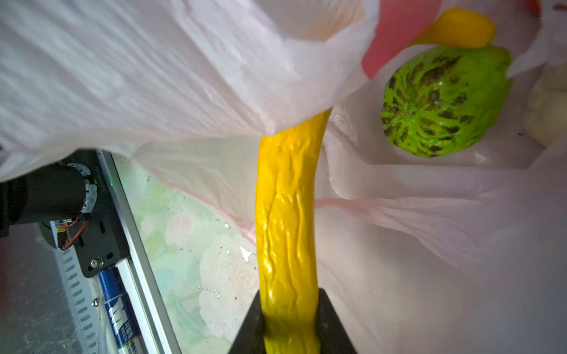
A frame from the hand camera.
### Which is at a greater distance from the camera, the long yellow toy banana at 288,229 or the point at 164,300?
point at 164,300

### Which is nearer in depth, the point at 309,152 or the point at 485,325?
point at 309,152

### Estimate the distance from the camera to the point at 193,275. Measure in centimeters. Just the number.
22.7

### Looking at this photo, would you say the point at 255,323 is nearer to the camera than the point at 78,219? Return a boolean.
True

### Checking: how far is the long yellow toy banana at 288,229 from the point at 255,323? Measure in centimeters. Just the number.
3.4

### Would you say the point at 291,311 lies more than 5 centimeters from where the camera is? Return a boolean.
True

